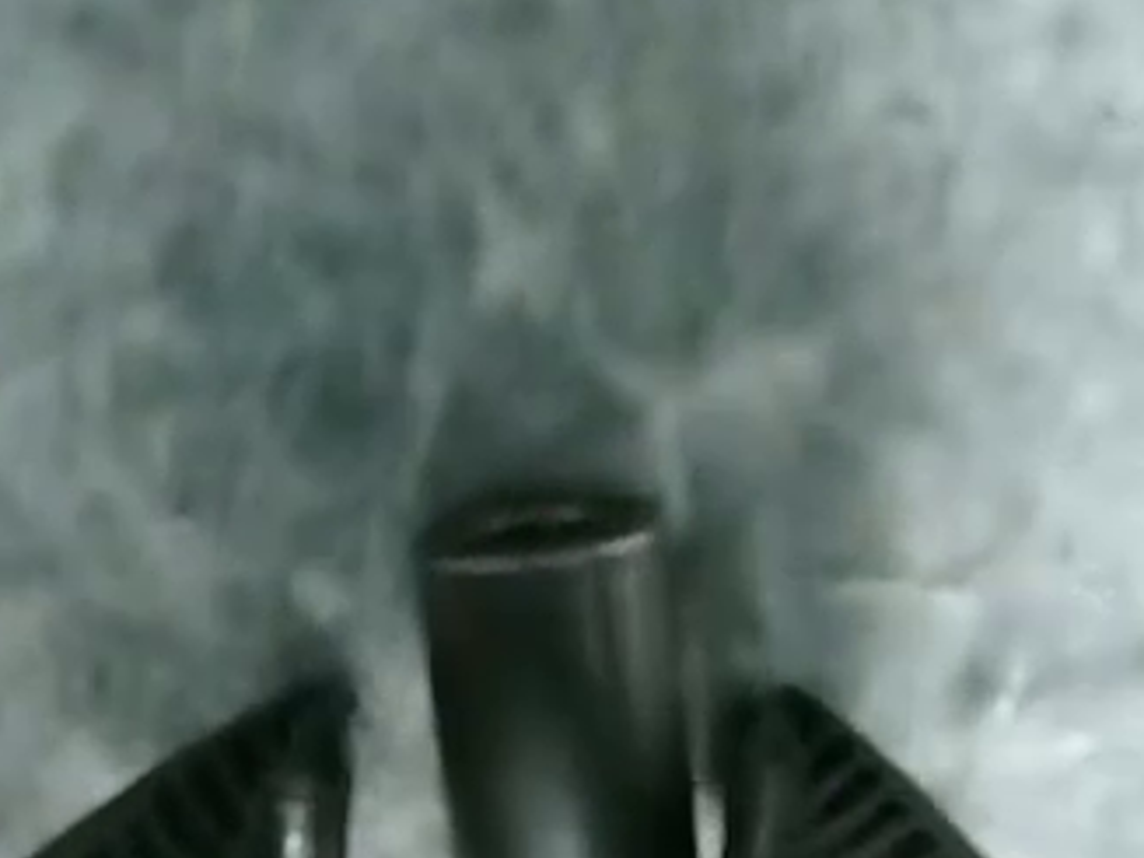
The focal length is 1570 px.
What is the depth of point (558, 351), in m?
0.093
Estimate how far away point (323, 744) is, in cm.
9.6
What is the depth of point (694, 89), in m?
0.091
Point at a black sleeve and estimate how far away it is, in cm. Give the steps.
Pixel: (558, 765)
Edge pixels: (442, 779), (695, 743)
Apparent span = √((695 - 442)² + (779 - 743)²) = 256 px
Actual span ≈ 1.6 cm
Distance from the camera = focal length × actual span / apparent span = 1570 × 1.6 / 256 = 9.8 cm
